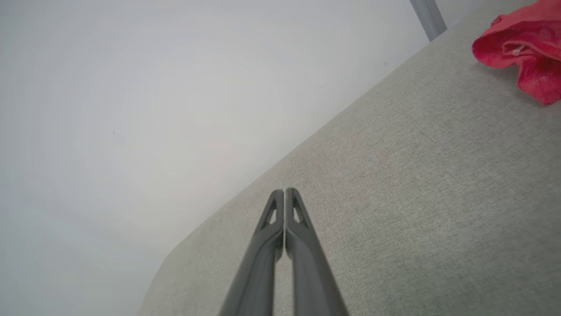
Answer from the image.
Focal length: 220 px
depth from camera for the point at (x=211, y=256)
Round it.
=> About 39 cm.
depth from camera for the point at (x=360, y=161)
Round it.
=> About 26 cm.
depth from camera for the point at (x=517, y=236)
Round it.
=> About 13 cm.
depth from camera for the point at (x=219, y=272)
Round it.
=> About 34 cm.
